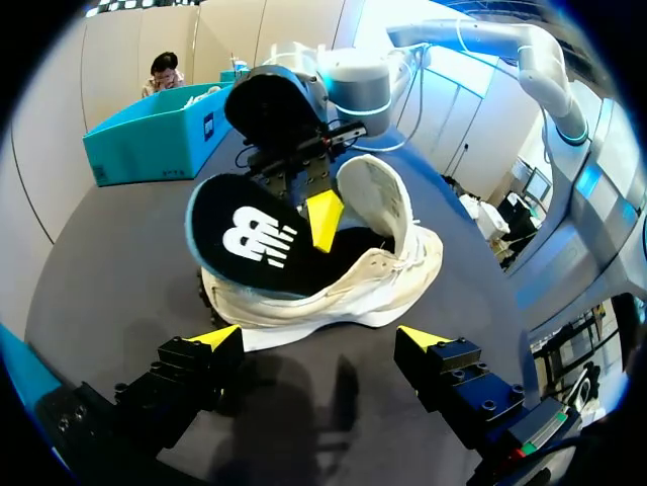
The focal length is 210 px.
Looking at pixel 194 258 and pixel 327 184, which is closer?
pixel 327 184

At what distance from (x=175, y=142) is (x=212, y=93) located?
0.501 ft

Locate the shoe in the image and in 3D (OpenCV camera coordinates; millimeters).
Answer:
[373, 273], at (40, 20, 160)

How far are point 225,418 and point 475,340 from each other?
33.1cm

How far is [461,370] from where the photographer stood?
0.061m

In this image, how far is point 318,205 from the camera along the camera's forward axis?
0.154 meters

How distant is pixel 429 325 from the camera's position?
0.788 ft

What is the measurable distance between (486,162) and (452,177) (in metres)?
0.548

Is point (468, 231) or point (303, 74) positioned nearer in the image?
point (303, 74)

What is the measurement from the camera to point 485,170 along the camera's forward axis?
6.454 feet

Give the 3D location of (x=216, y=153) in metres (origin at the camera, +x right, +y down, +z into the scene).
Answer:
(-0.236, -0.214, 0.409)

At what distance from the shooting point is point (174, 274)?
21.7 centimetres

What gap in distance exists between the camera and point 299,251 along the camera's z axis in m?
0.144

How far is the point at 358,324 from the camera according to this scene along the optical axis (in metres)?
0.228

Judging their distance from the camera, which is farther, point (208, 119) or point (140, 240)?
point (208, 119)

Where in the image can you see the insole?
(248,237)

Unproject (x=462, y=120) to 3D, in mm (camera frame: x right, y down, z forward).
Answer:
(1517, -1363, 1615)

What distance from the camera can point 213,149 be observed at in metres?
0.408

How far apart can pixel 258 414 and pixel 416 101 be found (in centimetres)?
237.9
